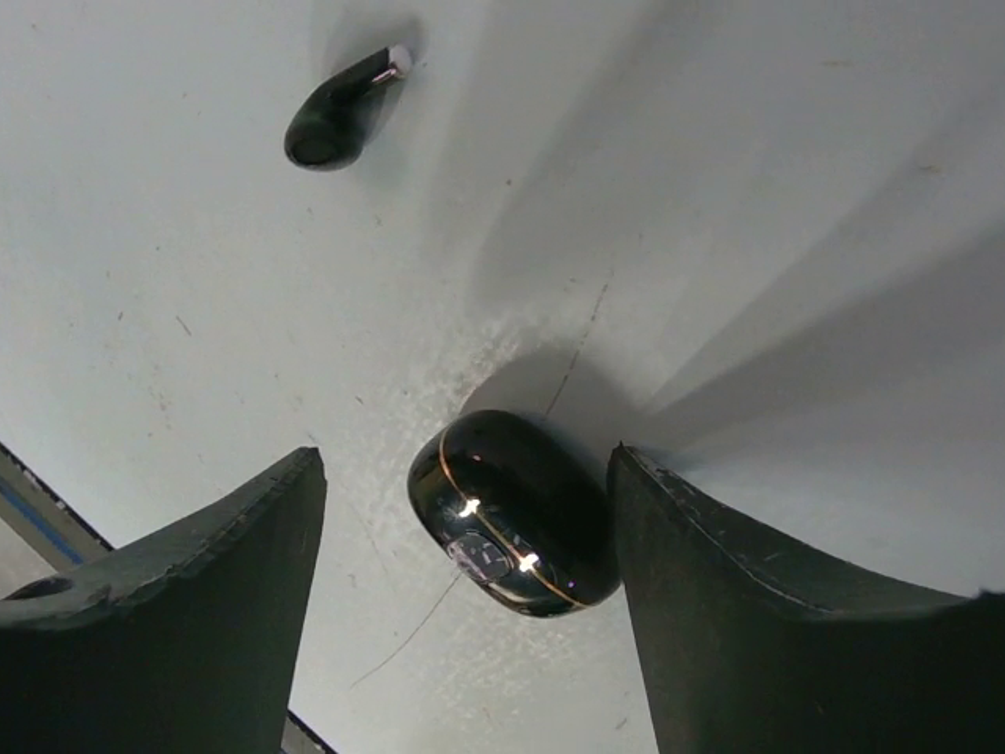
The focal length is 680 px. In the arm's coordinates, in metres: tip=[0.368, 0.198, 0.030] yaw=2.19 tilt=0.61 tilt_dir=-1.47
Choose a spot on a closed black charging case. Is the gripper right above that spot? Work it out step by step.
Closed black charging case: at (515, 511)
Going straight down, the gripper lands at: (466, 457)
Offset right in the picture ~ 0.014 m
Offset up in the picture ~ -0.006 m
Picture right, in the arm's axes = (cos(yaw), sin(yaw)) = (cos(2.19), sin(2.19)) = (-0.580, 0.814)
Picture up, in the arm's axes = (-sin(yaw), cos(yaw)) = (-0.814, -0.580)
Move = offset right * picture right + offset up * picture up = 0.014 * (-0.580, 0.814) + (-0.006) * (-0.814, -0.580) = (-0.003, 0.015) m
New position = tip + move = (0.368, 0.198) + (-0.003, 0.015) = (0.365, 0.213) m
Length of the move = sqrt((-0.003)**2 + 0.015**2) = 0.015 m
Lined up (within 0.02 m)? 0.015 < 0.02, so yes
